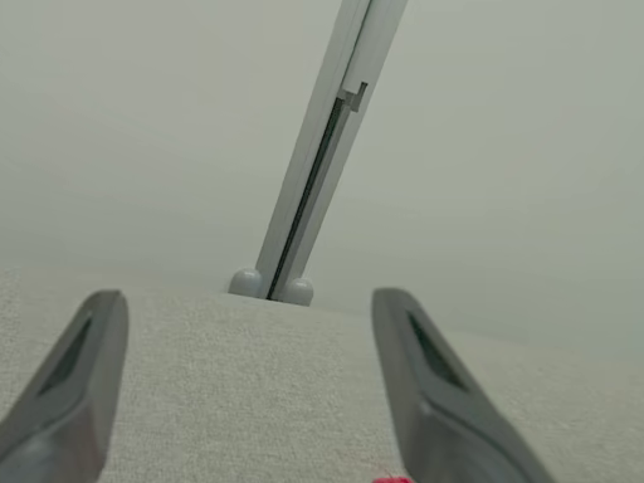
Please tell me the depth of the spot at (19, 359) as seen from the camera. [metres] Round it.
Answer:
0.29
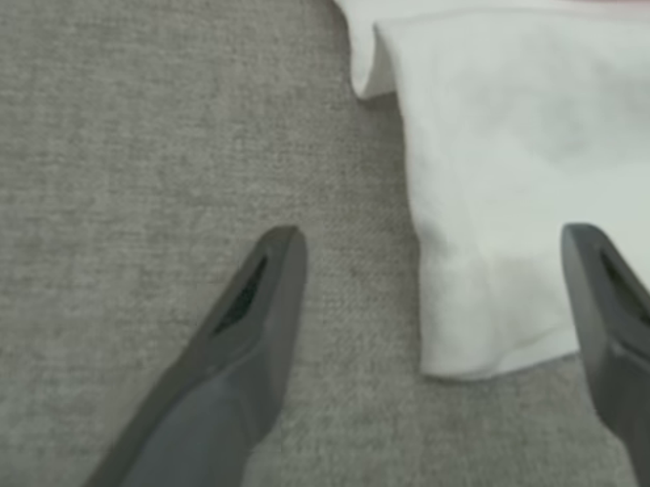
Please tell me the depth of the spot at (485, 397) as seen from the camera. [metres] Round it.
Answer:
0.11
